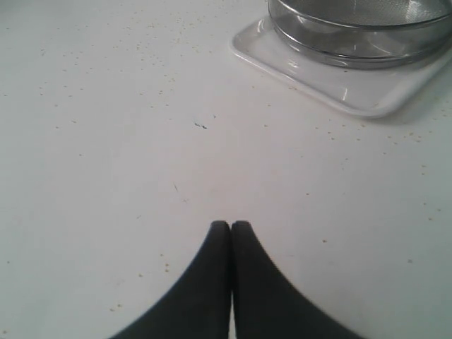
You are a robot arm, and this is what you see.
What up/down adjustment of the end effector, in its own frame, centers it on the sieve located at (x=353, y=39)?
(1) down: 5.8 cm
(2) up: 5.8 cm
(2)

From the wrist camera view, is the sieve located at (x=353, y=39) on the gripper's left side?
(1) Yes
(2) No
(2)

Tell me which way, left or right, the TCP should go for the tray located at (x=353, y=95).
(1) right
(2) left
(1)

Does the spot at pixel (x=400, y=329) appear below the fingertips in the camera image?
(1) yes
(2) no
(1)

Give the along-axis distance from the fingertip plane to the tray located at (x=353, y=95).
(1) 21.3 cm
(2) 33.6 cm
(1)

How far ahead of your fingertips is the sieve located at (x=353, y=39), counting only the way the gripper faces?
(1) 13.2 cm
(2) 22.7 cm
(2)

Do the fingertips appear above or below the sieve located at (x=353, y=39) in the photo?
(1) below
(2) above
(1)

